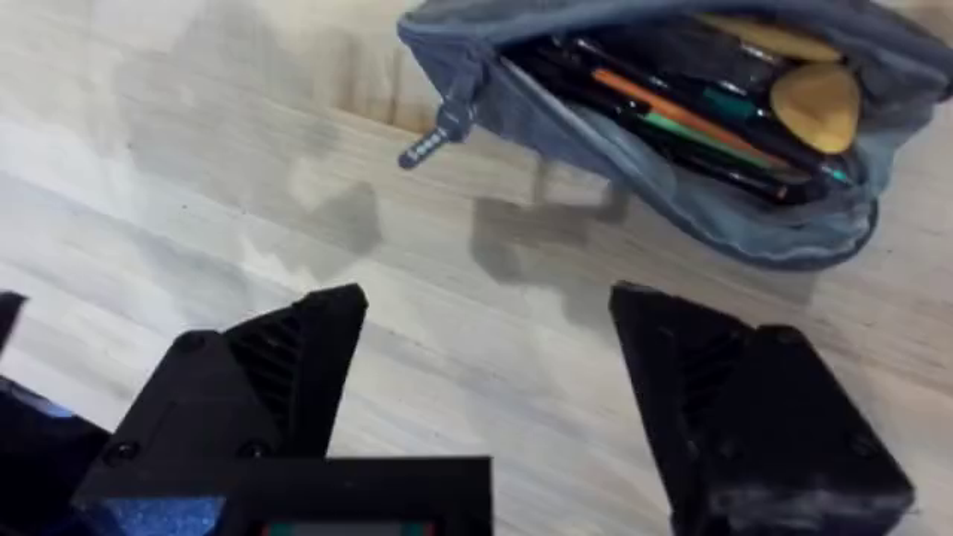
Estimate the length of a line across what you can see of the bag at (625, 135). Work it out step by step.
Real size ≈ 20.2 cm
Opposite edges: (425, 135), (913, 135)
Size in pixels = 913 - 425 = 488 px
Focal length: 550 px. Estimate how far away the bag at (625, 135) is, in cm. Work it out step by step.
Depth = focal length * real size / size in pixels = 550 * 20.2 / 488 = 22.8 cm
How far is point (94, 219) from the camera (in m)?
0.453
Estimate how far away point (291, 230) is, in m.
0.389
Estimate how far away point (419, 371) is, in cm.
38.5
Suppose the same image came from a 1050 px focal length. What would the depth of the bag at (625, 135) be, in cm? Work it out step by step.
Depth = focal length * real size / size in pixels = 1050 * 20.2 / 488 = 43.5 cm
